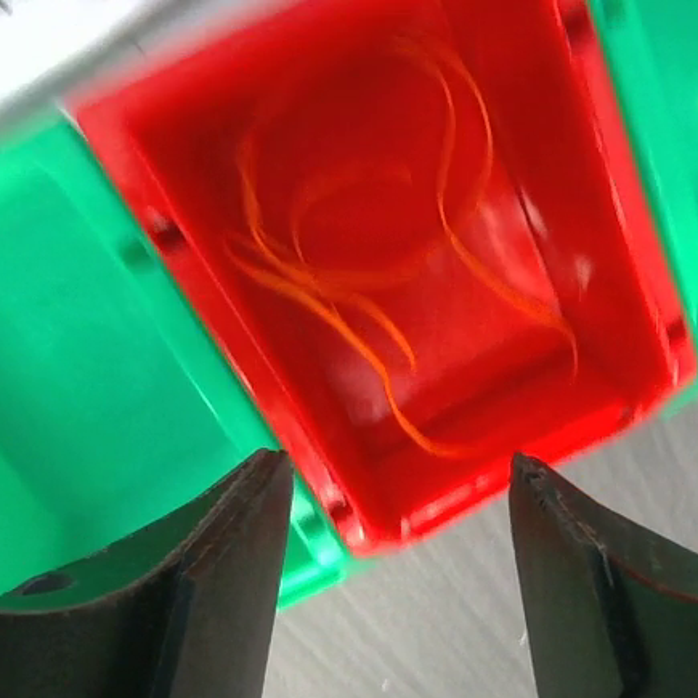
> Going by the picture, should the green bin at (69, 405) be shifted left or right to make it more off-centre?
A: left B: right
A
> Suppose the picture is rotated 270 degrees counterclockwise. Is the green bin at (69, 405) then in the bottom or top half?
A: top B: bottom
A
